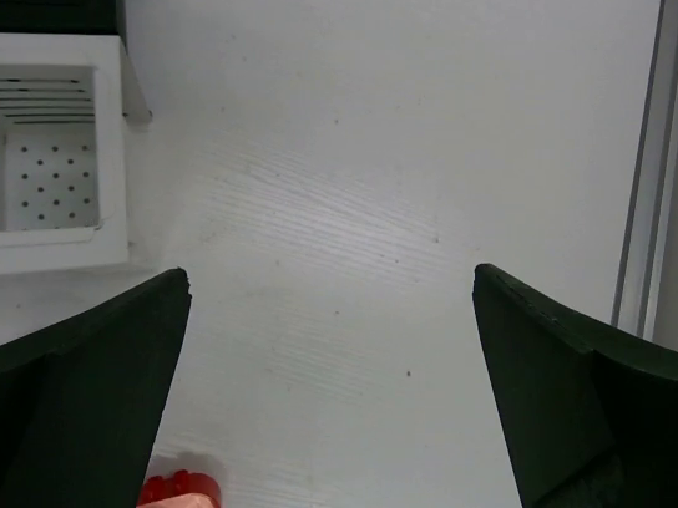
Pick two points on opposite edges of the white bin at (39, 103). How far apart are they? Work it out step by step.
Actual span ≈ 10.5 cm
Edge pixels: (47, 35), (47, 269)
Apparent span = 269 − 35 = 234 px
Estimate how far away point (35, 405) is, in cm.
7.6
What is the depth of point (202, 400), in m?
0.334
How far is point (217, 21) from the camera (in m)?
0.377
